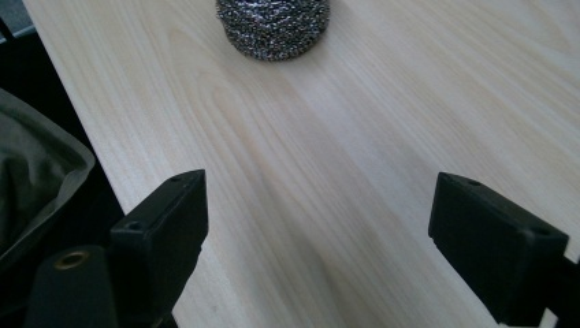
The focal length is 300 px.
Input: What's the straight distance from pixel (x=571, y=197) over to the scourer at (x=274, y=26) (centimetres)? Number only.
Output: 15.8
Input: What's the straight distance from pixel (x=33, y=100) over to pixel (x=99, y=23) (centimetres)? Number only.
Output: 15.7
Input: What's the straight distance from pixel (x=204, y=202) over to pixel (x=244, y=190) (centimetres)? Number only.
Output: 5.2
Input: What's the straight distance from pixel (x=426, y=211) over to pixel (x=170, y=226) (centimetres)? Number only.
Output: 11.3
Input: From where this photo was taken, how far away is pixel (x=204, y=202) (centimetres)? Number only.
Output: 9.3
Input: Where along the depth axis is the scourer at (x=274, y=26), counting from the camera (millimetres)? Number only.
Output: 142
